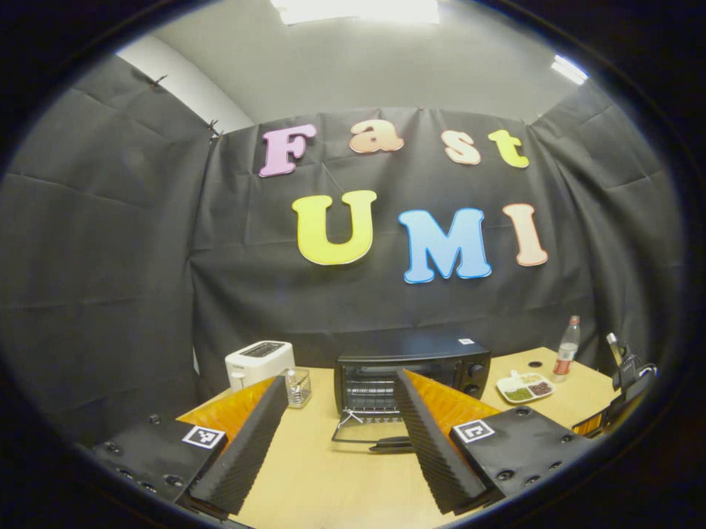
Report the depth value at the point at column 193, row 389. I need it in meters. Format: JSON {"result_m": 0.677}
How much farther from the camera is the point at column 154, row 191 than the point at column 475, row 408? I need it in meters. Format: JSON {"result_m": 0.620}
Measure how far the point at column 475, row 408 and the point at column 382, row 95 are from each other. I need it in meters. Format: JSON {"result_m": 3.060}
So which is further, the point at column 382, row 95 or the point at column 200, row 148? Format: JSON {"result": "point at column 382, row 95"}
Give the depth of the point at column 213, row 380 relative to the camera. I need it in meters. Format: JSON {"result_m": 0.837}
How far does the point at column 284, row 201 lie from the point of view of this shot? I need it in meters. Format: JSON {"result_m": 0.985}
